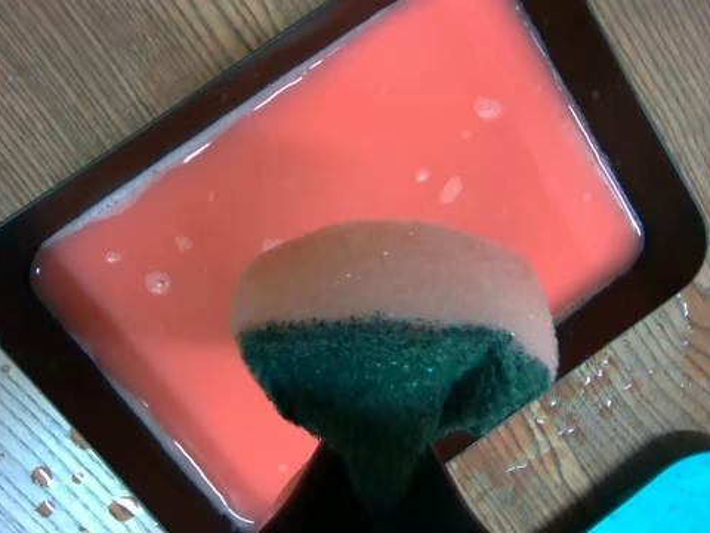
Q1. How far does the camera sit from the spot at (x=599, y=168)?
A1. Approximately 9.3 inches.

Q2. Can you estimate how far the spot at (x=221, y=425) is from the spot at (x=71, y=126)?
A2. Approximately 6.1 inches.

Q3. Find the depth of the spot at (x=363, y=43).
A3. Approximately 8.6 inches.

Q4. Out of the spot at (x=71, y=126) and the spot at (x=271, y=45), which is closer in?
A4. The spot at (x=271, y=45).

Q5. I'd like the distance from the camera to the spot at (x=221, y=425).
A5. Approximately 9.2 inches.

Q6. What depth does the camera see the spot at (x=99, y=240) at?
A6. Approximately 8.6 inches.

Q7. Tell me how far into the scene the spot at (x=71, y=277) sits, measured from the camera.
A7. Approximately 8.6 inches.

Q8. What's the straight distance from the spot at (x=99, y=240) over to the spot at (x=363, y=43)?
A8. Approximately 5.8 inches.

